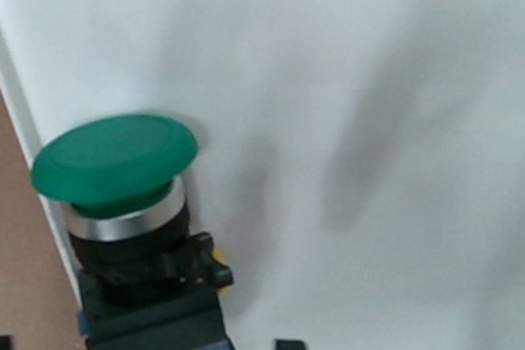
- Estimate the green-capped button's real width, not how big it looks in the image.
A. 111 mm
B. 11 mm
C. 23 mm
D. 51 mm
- D
